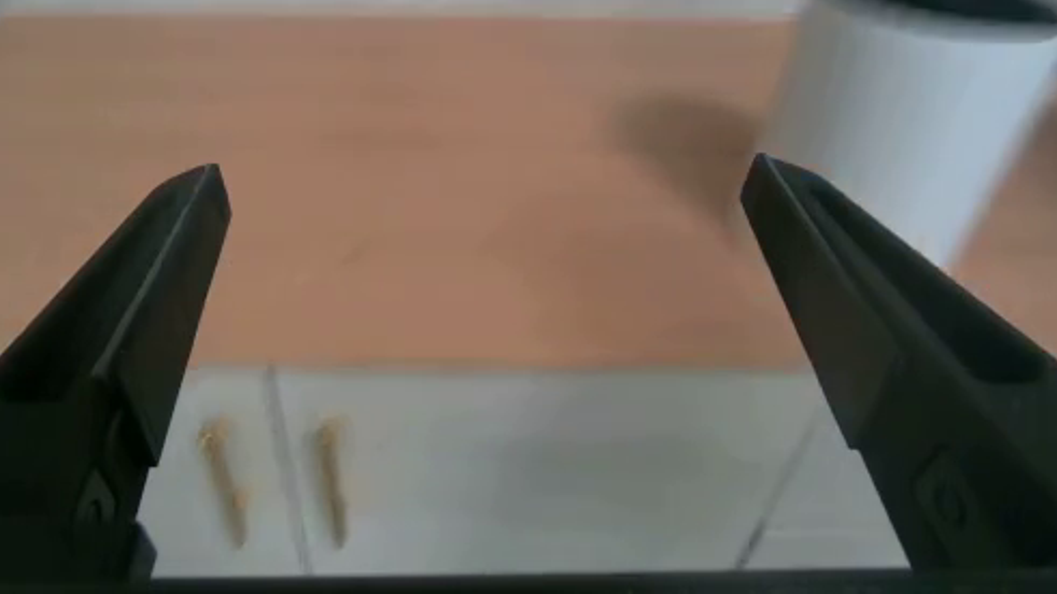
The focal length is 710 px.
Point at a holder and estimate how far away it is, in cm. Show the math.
Position in the image: (915, 91)
Edges: (804, 7), (1024, 138)
Apparent span = sqrt((1024 - 804)^2 + (138 - 7)^2) = 256 px
Actual span ≈ 15.3 cm
Depth = focal length * actual span / apparent span = 710 * 15.3 / 256 = 42.4 cm
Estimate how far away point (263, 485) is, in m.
0.578
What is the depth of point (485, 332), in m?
0.469
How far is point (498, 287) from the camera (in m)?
0.507
